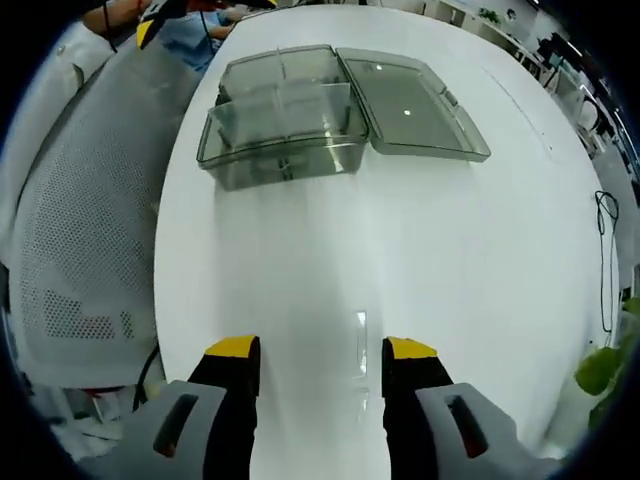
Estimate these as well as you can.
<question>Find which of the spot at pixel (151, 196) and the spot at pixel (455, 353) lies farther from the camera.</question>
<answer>the spot at pixel (151, 196)</answer>
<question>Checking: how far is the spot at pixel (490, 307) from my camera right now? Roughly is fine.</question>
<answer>about 13 cm</answer>
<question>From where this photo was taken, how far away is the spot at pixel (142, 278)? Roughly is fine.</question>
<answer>about 14 cm</answer>
